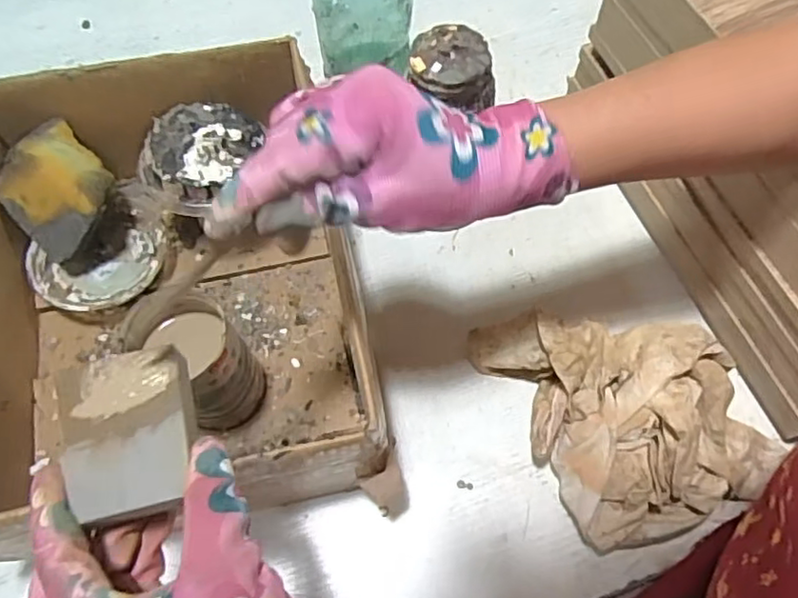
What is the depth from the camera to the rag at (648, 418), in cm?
44.1
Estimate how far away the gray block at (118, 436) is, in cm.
27.4
